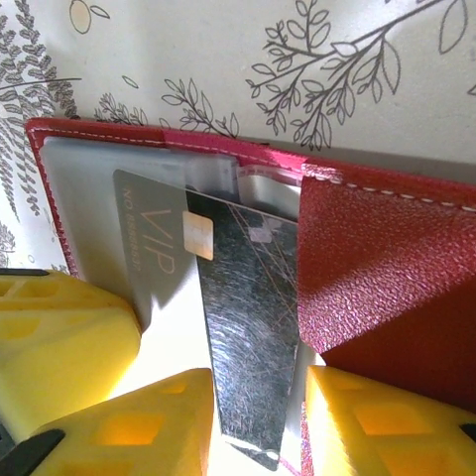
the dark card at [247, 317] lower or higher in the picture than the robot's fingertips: higher
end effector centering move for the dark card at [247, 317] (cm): left 0.3, then up 1.4
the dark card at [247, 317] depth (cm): 9.5
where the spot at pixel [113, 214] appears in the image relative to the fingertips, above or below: above
